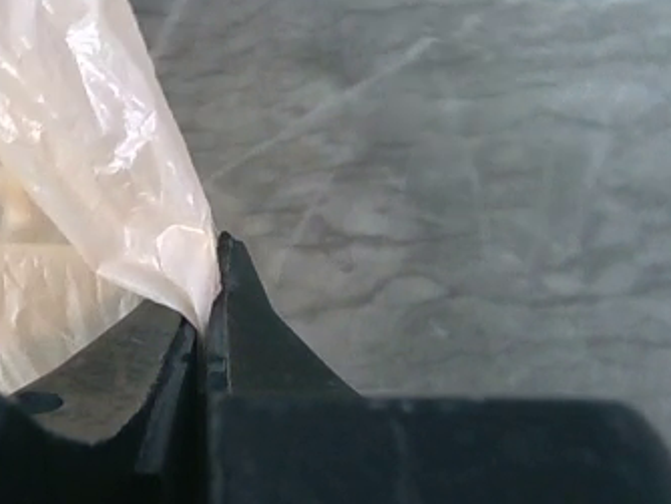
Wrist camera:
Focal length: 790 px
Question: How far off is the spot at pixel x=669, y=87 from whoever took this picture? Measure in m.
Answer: About 0.227 meters from the camera.

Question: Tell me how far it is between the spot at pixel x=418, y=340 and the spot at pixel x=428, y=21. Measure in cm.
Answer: The distance is about 9.6 centimeters.

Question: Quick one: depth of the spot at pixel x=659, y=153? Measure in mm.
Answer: Looks like 227 millimeters.

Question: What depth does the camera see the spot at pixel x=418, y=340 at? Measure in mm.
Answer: 236 millimeters or so.

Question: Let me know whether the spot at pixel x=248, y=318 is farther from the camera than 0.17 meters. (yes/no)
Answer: No.

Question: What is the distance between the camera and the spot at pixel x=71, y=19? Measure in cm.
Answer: Somewhere near 11.6 centimeters.

